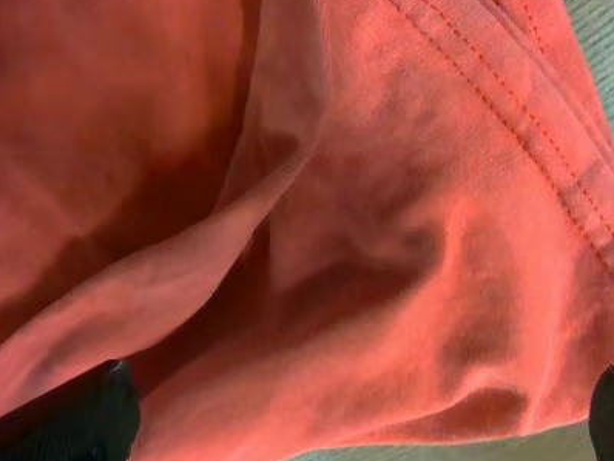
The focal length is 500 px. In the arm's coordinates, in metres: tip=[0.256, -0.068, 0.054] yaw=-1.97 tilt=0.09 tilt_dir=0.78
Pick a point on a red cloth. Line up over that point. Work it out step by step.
Red cloth: pixel (250, 170)
Spot straight below the gripper: (380, 255)
Gap right in the image ~ -0.038 m
Gap up in the image ~ 0.022 m
Image right, in the arm's axes = (cos(yaw), sin(yaw)) = (cos(-1.97), sin(-1.97)) = (-0.389, -0.921)
Image up, in the arm's axes = (-sin(yaw), cos(yaw)) = (0.921, -0.389)
Move = gap right * image right + gap up * image up = -0.038 * (-0.389, -0.921) + 0.022 * (0.921, -0.389) = (0.035, 0.026) m
Goal = tip + move = (0.256, -0.068) + (0.035, 0.026) = (0.291, -0.042) m
Distance to move = sqrt(0.035**2 + 0.026**2) = 0.044 m
Lined up before the move (within 0.02 m)? 0.044 >= 0.02, so no
